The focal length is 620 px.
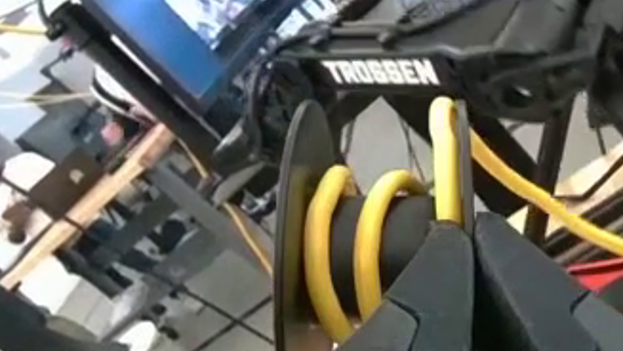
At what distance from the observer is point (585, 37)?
0.306m

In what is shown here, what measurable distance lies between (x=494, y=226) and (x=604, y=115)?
26.3 cm

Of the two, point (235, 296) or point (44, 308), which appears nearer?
point (44, 308)

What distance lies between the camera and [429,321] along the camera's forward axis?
0.218 feet

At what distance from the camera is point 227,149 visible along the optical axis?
1135mm

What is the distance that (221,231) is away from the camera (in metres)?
2.948

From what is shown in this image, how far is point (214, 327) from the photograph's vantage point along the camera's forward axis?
3.524 m

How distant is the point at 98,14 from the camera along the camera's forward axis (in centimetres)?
93.5

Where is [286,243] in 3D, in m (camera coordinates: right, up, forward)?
(-0.004, -0.013, 0.120)

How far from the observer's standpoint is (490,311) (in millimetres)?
82

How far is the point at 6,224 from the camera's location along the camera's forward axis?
10.602 feet

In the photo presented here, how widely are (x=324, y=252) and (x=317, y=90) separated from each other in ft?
1.137

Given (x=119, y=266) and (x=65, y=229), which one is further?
(x=119, y=266)

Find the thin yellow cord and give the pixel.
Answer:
(378,216)

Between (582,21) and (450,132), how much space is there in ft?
0.818

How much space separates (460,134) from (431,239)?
0.034 metres

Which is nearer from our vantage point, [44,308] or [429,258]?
[429,258]

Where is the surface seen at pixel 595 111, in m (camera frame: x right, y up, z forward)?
(0.163, 0.036, 0.332)
